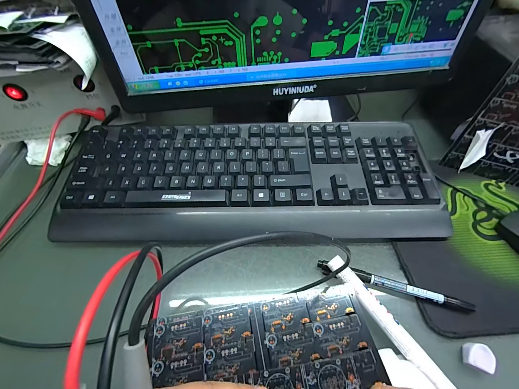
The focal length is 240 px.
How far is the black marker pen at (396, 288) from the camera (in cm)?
23.2
